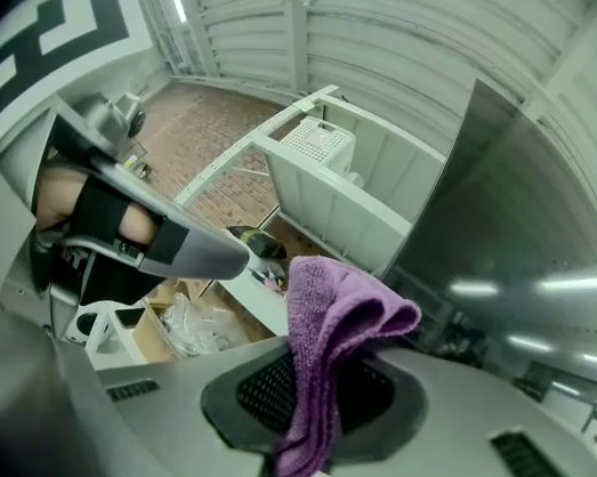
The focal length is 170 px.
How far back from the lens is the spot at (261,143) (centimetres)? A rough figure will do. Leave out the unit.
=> 62
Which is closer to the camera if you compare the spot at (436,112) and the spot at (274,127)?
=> spot at (274,127)
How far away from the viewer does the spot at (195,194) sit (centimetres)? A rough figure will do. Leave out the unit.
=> 57
